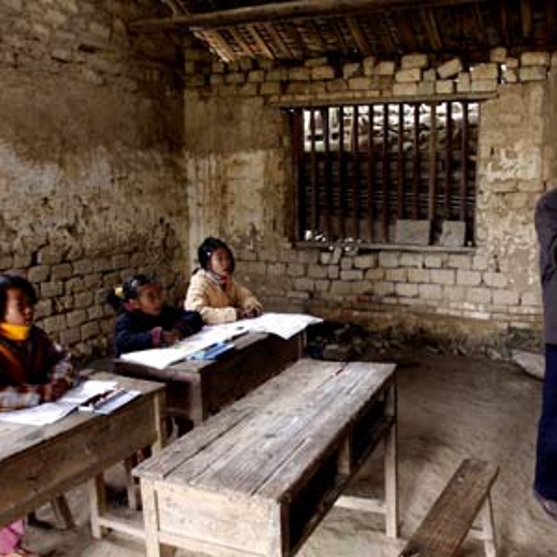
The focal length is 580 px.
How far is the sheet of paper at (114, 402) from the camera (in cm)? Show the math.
Edge pixels: (96, 414), (135, 390)
Real size ≈ 19.4 cm
Apparent size = √((135 - 96)² + (414 - 390)²) = 46 px
Distance = focal length · real size / apparent size = 580 · 19.4 / 46 = 244.6 cm
